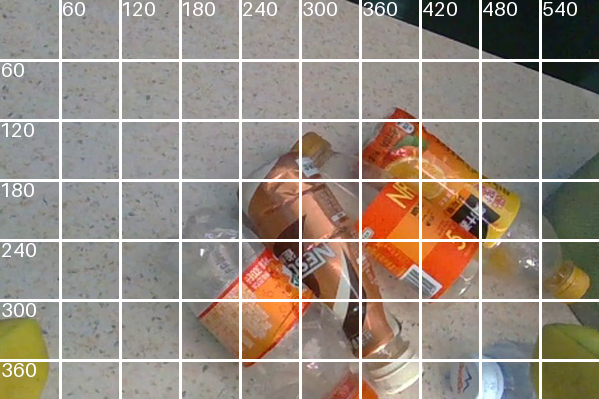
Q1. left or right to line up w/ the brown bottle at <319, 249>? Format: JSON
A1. {"answer": "right"}

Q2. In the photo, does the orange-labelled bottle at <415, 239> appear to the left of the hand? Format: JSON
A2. {"answer": false}

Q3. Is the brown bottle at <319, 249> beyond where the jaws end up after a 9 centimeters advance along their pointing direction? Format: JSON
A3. {"answer": true}

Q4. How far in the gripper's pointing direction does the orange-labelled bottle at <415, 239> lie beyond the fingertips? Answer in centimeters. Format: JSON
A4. {"answer_cm": 21}

